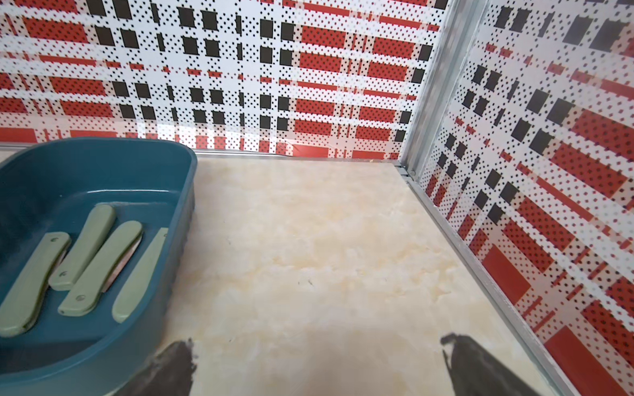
depth reading for the point at [491, 360] ... 8 cm
the point at [476, 145] camera depth ... 42 cm
more remote of the point at [530, 7] and the point at [381, 380] ... The point at [530, 7]
lens-to-point at [3, 337] distance ... 19 cm
range to the point at [405, 193] ... 44 cm
camera range to the point at [509, 104] ... 36 cm
straight-line distance the point at [3, 337] to the point at [381, 380] ... 29 cm
